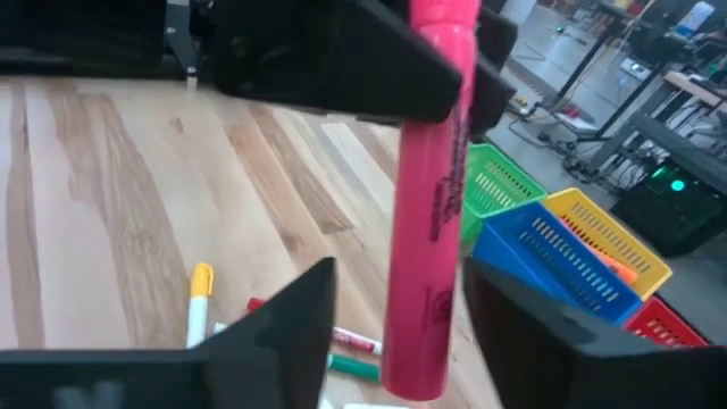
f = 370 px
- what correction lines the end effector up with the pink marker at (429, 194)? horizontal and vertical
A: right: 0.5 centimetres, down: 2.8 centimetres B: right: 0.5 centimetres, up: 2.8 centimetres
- B: right: 0.5 centimetres, up: 2.8 centimetres
